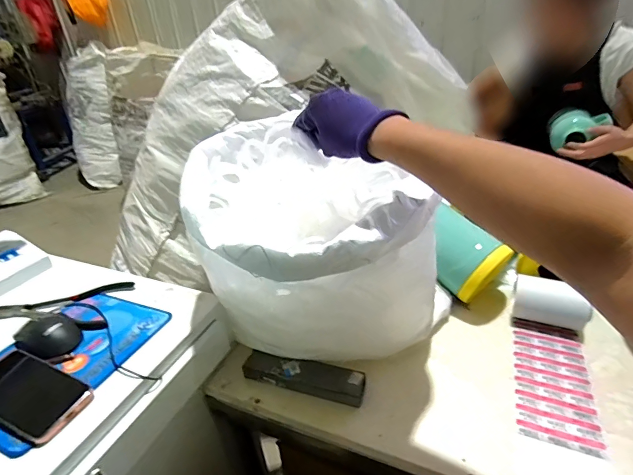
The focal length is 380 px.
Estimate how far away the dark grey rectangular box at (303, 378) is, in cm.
61.7
